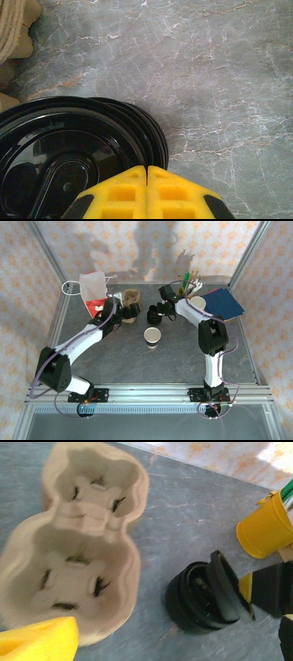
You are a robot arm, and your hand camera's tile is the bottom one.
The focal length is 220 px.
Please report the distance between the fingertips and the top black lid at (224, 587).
about 16.1 cm
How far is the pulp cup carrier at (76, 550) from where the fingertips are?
about 16.1 cm
